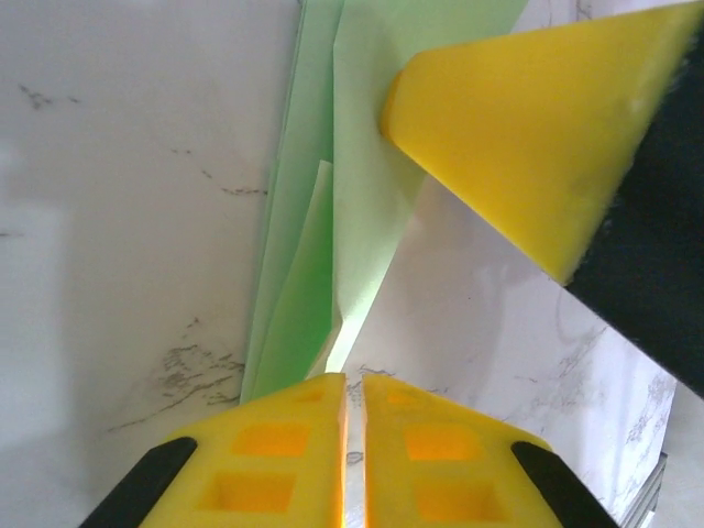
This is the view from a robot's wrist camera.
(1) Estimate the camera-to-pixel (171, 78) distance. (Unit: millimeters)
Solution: 68 mm
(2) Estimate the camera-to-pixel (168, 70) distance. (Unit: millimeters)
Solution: 68 mm
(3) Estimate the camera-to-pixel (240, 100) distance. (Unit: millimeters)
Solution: 77 mm
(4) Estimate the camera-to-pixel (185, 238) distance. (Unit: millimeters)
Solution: 75 mm
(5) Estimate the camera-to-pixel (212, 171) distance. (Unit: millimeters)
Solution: 76 mm
